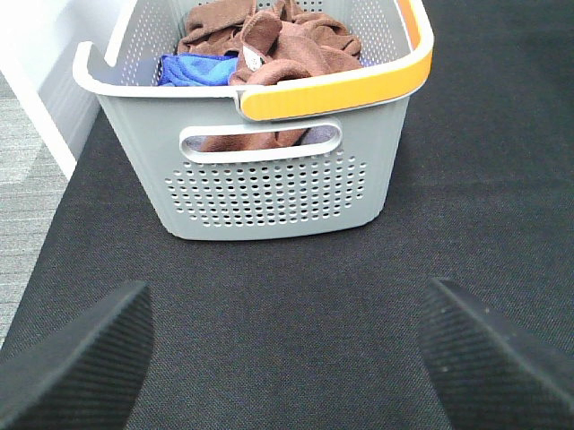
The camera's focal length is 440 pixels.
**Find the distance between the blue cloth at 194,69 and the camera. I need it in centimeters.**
about 50.6 cm

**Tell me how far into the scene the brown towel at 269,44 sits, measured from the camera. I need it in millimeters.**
about 480 mm

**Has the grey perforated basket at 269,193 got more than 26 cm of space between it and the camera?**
yep

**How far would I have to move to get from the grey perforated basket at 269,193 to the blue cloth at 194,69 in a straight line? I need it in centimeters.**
about 20.7 cm

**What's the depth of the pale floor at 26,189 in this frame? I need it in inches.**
about 55.5 in

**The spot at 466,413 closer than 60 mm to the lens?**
nope

